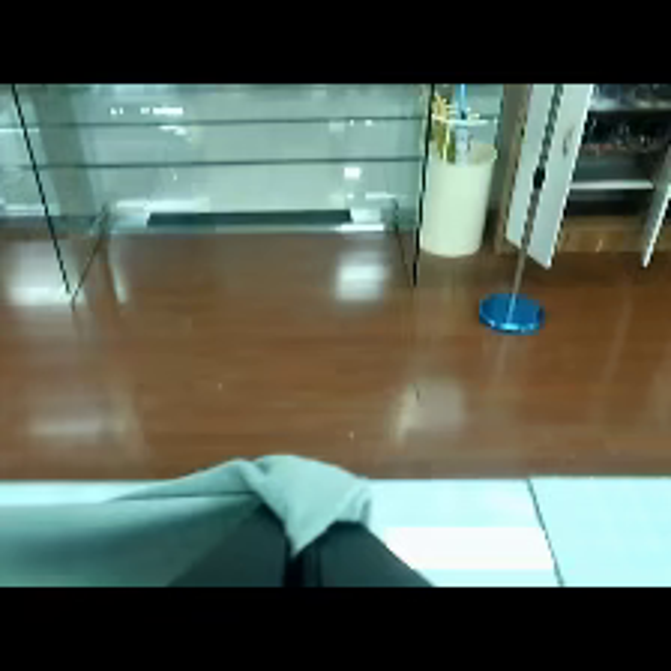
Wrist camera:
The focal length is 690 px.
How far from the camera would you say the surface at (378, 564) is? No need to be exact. 14 cm
